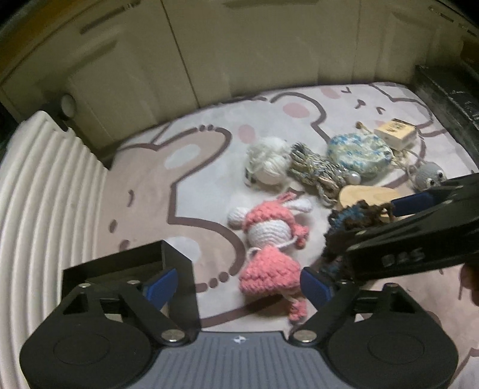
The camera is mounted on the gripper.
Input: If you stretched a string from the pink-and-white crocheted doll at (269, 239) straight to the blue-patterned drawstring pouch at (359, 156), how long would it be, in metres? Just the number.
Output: 0.172
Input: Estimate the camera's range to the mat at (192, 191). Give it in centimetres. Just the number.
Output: 30.9
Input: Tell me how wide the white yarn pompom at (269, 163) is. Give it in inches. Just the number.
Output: 2.1
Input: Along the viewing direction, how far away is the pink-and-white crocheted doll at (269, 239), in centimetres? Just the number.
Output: 21.6
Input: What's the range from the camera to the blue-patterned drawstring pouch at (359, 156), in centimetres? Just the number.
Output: 26.1
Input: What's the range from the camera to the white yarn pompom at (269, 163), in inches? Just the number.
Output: 10.3
